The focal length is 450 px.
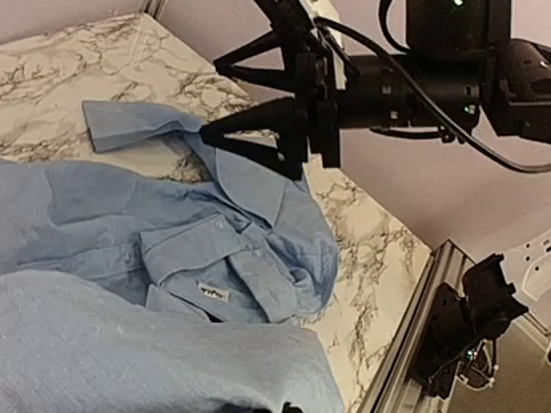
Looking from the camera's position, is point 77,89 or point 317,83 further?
point 77,89

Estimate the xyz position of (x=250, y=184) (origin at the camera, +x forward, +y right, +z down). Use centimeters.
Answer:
(58.2, -3.2, -2.8)

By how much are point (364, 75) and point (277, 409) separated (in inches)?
10.06

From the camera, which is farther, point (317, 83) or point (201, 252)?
point (201, 252)

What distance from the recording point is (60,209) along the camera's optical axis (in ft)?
1.349

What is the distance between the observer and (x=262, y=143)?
0.318 metres

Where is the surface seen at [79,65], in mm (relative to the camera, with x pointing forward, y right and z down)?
(617, -299, -212)

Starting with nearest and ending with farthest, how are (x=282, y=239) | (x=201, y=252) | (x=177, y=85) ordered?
(x=201, y=252) < (x=282, y=239) < (x=177, y=85)

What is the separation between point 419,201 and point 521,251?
0.269m

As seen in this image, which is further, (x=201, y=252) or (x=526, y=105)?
(x=201, y=252)

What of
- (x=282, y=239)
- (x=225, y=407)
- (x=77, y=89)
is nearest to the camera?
(x=225, y=407)

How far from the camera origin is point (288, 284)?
499 millimetres

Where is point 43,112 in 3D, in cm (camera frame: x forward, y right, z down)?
(52.8, -30.5, -12.1)

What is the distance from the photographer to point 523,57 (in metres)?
0.277

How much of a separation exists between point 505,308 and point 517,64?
328 mm

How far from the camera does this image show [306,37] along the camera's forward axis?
26.8 centimetres

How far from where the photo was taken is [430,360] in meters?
0.544

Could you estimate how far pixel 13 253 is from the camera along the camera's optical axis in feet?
1.132

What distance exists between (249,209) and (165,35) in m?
0.433

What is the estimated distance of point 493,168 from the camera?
2.142ft

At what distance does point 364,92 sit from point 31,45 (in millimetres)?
556

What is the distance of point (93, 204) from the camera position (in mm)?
452

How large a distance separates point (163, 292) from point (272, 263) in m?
0.139
